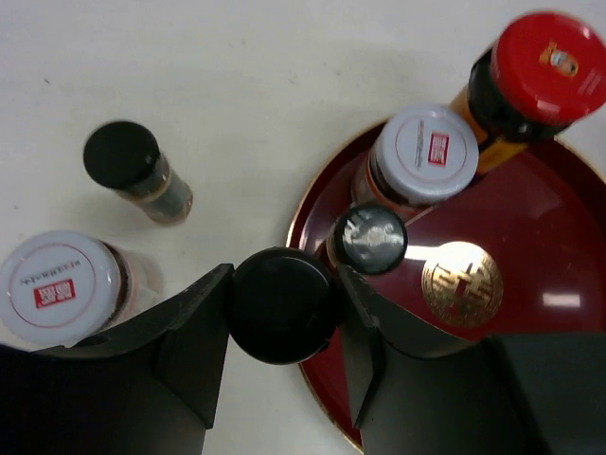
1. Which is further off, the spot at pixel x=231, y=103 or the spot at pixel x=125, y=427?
The spot at pixel x=231, y=103.
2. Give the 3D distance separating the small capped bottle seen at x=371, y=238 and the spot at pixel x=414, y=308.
129 mm.
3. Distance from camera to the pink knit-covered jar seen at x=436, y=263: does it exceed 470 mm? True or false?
Can't see any pink knit-covered jar.
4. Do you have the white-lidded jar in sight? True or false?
True.
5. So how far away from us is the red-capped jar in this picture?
194 mm.
